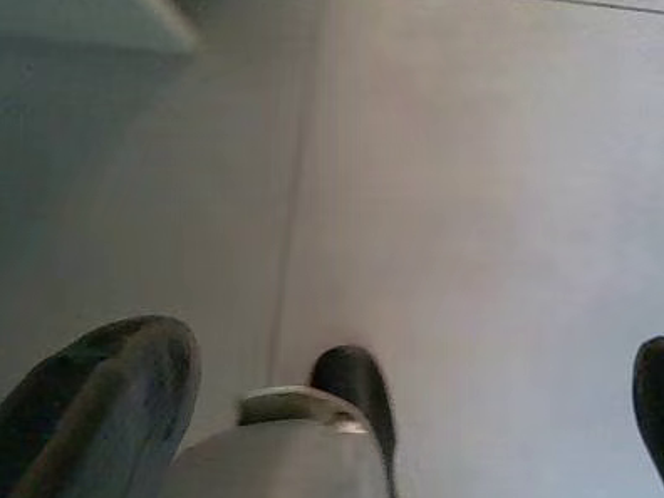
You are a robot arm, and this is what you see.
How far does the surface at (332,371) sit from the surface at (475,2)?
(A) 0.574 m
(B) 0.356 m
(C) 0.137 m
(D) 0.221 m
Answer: (B)
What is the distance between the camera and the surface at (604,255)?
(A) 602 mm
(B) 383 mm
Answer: (A)
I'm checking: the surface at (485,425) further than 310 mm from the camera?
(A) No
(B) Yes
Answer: (B)
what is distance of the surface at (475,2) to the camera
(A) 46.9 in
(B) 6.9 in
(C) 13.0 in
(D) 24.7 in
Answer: (D)
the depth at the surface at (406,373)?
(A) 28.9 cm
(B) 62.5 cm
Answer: (B)
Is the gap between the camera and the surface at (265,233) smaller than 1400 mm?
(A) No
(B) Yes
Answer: (B)
